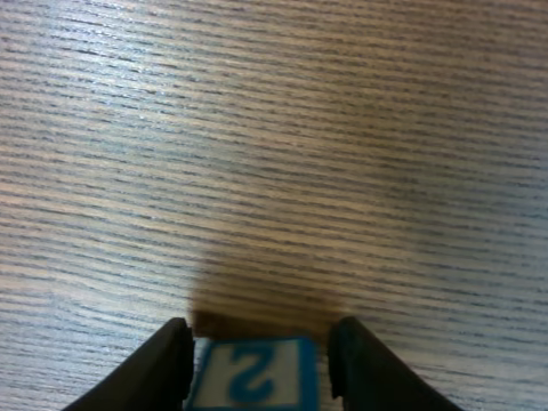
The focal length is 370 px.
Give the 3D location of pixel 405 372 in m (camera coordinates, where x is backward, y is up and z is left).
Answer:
(-0.065, -0.029, -0.023)

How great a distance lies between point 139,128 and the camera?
0.296 ft

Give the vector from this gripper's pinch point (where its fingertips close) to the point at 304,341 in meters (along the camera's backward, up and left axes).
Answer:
(-0.004, -0.003, -0.011)

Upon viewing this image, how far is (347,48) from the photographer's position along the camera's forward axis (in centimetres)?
8.4

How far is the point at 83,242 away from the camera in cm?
9.8

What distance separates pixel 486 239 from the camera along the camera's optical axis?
0.09 meters

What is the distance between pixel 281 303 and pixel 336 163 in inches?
1.55

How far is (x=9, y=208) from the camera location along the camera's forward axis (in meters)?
0.10

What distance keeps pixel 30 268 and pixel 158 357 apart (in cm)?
5.6

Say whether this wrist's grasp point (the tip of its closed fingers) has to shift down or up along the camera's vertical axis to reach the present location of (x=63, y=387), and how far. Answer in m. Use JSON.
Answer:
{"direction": "down", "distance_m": 0.021}

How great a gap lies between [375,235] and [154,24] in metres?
0.07

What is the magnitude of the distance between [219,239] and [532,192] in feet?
0.25

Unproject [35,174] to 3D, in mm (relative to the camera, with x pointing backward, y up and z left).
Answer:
(-95, 8, 62)

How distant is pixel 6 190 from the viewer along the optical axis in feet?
0.32

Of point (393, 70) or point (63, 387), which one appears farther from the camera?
point (63, 387)

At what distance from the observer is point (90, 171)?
0.308 feet

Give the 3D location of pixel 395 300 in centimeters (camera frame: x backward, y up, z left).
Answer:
(-9.7, -2.5, -3.2)

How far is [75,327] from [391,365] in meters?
0.09

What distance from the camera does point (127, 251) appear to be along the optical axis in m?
0.10

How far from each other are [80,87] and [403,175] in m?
0.08

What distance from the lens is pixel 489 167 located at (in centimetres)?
8.8

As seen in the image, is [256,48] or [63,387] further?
[63,387]

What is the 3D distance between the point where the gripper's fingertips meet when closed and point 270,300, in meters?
0.01

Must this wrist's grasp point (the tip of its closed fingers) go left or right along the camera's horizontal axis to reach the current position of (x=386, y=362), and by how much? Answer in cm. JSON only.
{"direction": "right", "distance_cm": 2.3}
